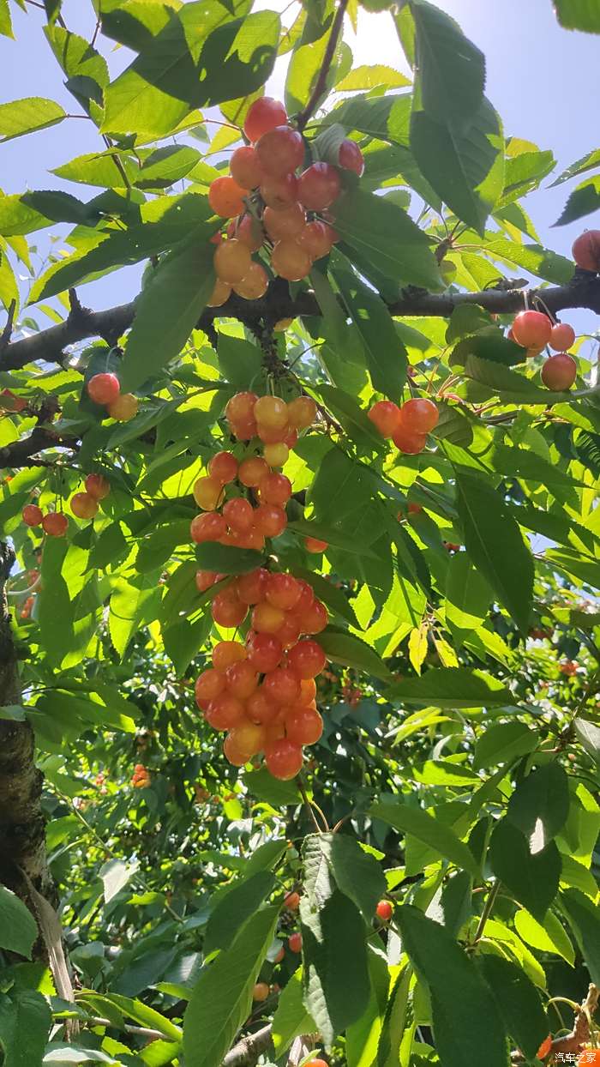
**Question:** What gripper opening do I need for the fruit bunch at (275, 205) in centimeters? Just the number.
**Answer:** 7

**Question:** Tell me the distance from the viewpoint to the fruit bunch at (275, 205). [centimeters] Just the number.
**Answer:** 45

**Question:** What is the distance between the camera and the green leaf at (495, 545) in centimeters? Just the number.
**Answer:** 51

